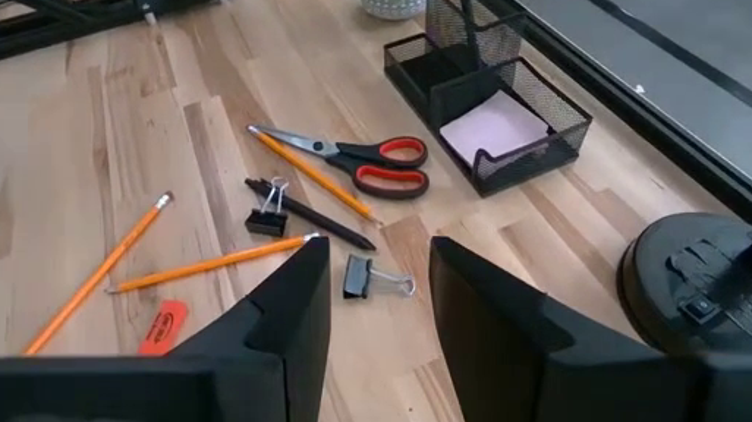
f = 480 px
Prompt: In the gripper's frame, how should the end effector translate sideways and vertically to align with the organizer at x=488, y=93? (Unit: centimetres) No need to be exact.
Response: Go 13 cm right and 4 cm down.

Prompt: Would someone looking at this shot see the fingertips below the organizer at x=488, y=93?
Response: Yes.

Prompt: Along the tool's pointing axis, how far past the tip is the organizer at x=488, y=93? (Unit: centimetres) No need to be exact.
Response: Close to 38 cm.

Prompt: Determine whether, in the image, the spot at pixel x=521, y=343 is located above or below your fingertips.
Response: The spot at pixel x=521, y=343 appears below the fingertips in the image.

